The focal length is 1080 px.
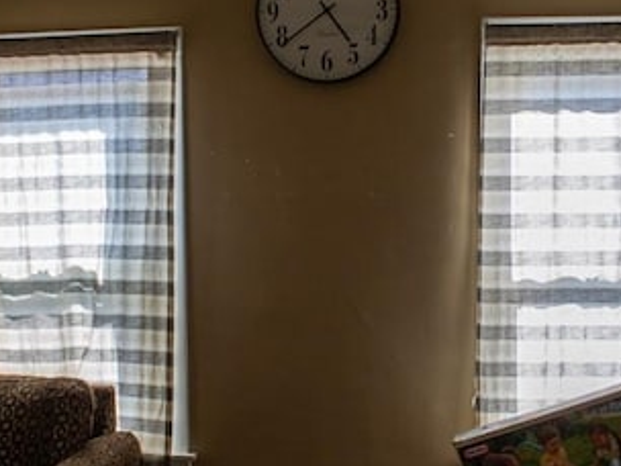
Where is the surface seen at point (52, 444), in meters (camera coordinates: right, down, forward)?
(-0.83, 0.68, 3.48)

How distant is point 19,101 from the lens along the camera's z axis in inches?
151

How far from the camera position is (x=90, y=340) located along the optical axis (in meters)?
3.81

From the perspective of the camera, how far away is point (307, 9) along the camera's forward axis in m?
3.65

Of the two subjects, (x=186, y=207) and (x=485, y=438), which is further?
(x=186, y=207)

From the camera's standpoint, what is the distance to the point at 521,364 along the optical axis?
3.53 meters

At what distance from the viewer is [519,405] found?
11.6ft

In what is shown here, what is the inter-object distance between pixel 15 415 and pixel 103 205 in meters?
0.77

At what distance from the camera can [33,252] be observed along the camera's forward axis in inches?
151

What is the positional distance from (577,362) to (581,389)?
3.6 inches

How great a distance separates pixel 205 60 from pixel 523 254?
1272mm

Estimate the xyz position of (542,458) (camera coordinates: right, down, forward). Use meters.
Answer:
(0.69, 0.67, 3.14)

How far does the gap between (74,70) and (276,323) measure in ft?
3.66

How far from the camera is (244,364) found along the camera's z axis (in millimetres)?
3741

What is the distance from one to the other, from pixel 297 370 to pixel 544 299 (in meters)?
0.88

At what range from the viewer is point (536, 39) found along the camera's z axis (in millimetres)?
3504

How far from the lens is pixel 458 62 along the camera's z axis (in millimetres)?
3586

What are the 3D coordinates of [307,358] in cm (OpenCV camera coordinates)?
(-1, 43, 370)

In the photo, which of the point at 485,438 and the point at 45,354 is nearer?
the point at 485,438

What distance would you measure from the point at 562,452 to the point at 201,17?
189cm

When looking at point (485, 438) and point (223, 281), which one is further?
point (223, 281)
